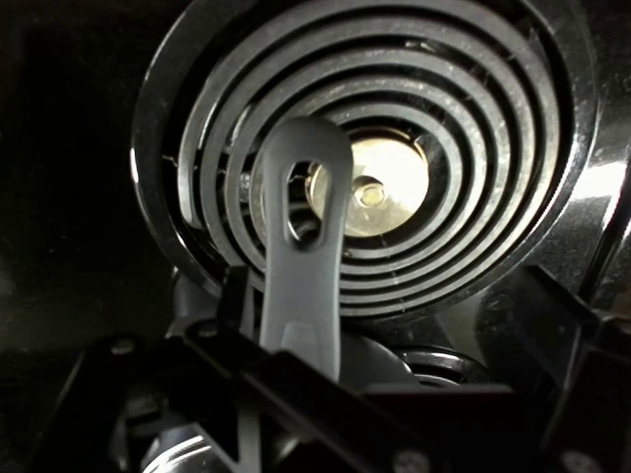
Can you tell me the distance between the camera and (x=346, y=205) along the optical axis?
16.1 centimetres

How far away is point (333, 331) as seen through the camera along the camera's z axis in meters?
0.20

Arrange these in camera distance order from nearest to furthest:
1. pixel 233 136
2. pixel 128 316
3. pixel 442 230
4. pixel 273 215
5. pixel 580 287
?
pixel 273 215 → pixel 233 136 → pixel 442 230 → pixel 128 316 → pixel 580 287

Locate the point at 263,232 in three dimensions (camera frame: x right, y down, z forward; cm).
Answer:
(-2.8, -0.2, 25.7)

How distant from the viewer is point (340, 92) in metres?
0.21

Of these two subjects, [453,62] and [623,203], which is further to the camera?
[623,203]

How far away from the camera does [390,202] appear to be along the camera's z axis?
254 mm

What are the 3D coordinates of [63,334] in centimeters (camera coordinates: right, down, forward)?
(-16.3, 6.4, 30.5)

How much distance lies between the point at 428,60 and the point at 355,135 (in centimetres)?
4.6

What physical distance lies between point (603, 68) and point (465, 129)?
0.07 meters

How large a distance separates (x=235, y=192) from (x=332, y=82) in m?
0.07

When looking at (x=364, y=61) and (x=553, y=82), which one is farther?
(x=553, y=82)

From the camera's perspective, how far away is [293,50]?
7.89 inches

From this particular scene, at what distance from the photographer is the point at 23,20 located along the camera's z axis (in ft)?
0.62

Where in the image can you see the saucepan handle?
(302, 282)

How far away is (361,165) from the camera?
238mm

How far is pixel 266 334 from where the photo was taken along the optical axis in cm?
20.0

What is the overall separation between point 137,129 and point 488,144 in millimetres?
171
